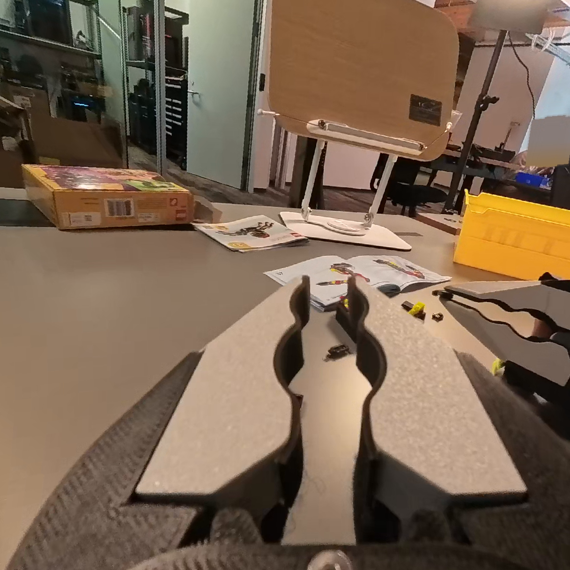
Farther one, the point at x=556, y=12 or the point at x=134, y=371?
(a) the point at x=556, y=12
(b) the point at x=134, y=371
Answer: (a)
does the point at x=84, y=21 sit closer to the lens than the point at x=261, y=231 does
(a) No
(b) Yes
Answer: (a)
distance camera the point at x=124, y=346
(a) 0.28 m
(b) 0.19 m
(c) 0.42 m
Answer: (a)
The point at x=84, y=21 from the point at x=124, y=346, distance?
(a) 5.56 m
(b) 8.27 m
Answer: (a)
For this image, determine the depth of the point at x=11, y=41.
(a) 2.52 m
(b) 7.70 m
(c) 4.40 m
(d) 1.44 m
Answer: (c)
